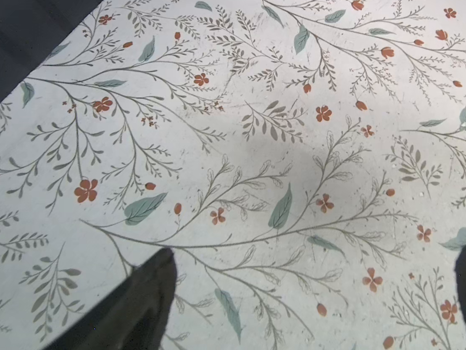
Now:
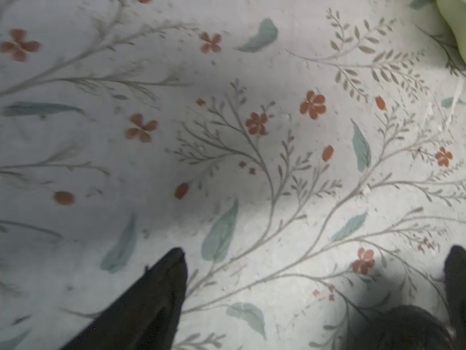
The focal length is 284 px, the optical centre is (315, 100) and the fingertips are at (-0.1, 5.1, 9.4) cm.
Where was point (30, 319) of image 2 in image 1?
out of view
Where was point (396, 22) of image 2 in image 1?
out of view
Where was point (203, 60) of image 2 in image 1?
[417, 245]
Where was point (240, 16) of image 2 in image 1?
[446, 220]
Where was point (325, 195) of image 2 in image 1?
out of view
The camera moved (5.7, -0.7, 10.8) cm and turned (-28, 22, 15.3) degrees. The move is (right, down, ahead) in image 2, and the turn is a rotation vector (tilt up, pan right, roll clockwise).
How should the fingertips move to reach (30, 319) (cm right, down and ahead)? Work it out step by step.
Same point in image 1: out of view, so can't triangulate
Depth by eye ≈ 12.3 cm
Right of the camera ≈ -12.4 cm
Down from the camera ≈ 8.9 cm
Offset = (right, down, depth) - fingertips = (-12.4, 8.9, 12.3) - (-0.1, 5.1, 9.4) = (-12.3, 3.8, 2.9) cm
Between the fingers? no
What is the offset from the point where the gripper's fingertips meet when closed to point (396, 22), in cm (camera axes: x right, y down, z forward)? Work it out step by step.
Same point in image 1: out of view, so can't triangulate
Depth by eye ≈ 20.2 cm
Right of the camera ≈ 5.8 cm
Down from the camera ≈ -5.2 cm
Offset = (right, down, depth) - fingertips = (5.8, -5.2, 20.2) - (-0.1, 5.1, 9.4) = (5.9, -10.3, 10.8) cm
Between the fingers? no
